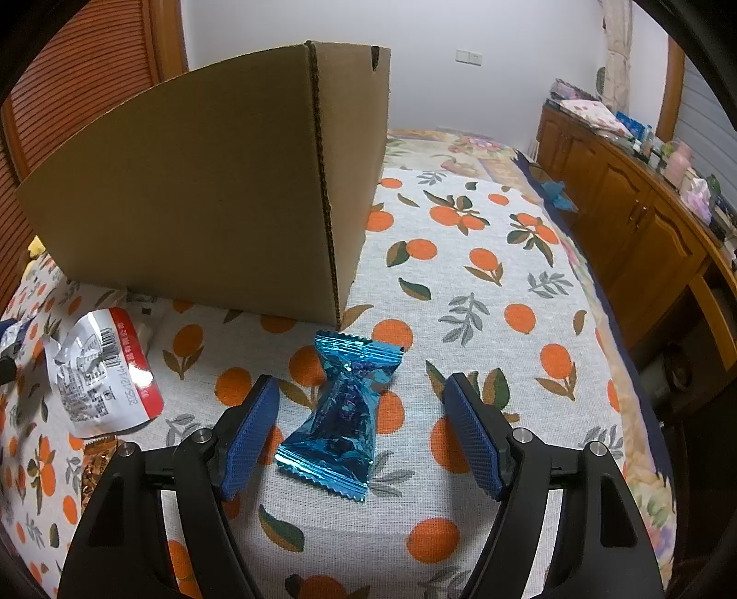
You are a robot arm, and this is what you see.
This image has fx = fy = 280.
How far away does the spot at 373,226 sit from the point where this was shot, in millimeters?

193

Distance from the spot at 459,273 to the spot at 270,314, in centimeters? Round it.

11

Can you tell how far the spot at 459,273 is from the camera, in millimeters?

164

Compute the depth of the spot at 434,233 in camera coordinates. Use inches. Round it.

7

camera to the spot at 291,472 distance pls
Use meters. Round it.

0.10

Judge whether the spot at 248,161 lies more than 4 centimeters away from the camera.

Yes

